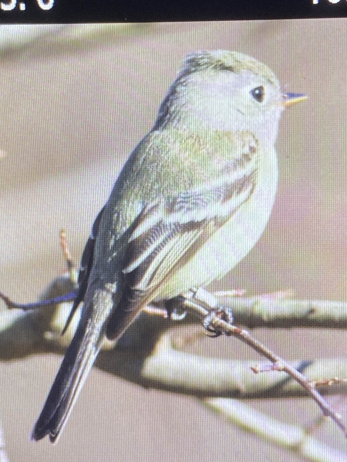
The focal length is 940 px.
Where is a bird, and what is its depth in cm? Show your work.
Location: (176, 208)
Opposite edges: (37, 438), (261, 64)
Size in pixels = √((261 - 37)² + (438 - 64)²) = 436 px
Real size ≈ 12.4 cm
Distance = focal length · real size / size in pixels = 940 · 12.4 / 436 = 26.7 cm
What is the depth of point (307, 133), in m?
0.27
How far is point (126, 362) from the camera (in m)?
0.27
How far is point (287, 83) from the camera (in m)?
0.28
